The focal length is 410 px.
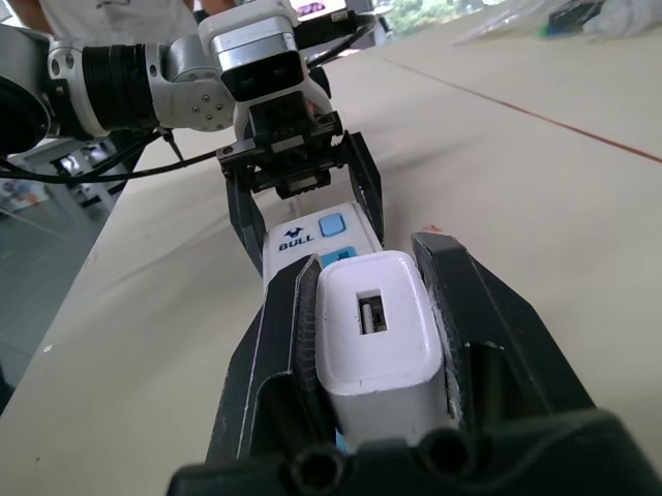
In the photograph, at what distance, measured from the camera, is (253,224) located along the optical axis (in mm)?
223

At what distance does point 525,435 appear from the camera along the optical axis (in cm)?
5.4

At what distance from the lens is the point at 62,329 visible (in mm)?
267

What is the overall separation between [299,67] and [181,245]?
0.175 m

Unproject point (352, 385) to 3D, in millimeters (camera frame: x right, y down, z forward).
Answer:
(5, 23, 69)

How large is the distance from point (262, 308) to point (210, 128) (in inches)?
9.99

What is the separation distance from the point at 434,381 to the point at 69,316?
0.285m

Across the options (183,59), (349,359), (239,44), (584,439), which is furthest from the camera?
(183,59)

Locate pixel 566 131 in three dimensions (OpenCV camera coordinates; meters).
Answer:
(0.175, -0.085, 0.294)

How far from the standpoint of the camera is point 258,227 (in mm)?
227

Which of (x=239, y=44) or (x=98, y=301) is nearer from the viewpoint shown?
(x=239, y=44)

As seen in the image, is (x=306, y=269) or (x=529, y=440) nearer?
(x=529, y=440)

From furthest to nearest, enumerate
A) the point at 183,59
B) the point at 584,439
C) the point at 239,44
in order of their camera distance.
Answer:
the point at 183,59
the point at 239,44
the point at 584,439

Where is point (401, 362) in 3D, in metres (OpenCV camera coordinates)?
(0.013, 0.020, 0.070)

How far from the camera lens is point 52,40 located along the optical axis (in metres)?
0.262

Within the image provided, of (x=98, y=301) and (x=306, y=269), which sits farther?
(x=98, y=301)

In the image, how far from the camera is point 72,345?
0.811 ft

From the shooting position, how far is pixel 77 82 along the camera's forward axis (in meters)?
0.261

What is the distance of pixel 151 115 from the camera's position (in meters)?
0.284

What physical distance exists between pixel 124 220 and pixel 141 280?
5.23 inches

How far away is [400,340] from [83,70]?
0.284 meters

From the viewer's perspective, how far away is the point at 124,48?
0.266m

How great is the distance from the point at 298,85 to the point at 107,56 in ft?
0.448
